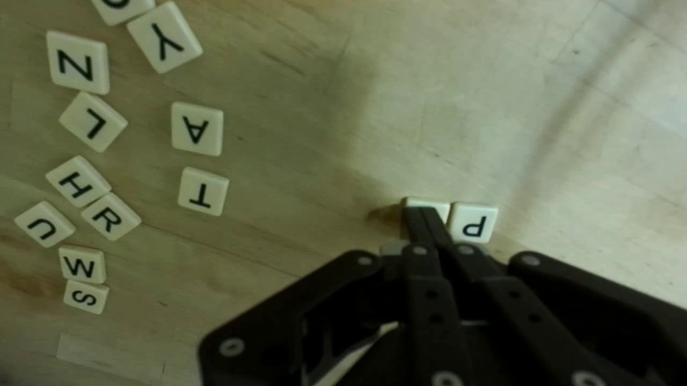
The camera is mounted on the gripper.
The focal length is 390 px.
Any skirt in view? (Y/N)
N.

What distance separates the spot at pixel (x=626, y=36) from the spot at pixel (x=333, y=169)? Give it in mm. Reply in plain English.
Roughly 115 millimetres in a straight line.

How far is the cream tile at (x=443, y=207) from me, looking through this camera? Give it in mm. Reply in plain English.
The camera is 170 millimetres from the cream tile at (x=443, y=207).

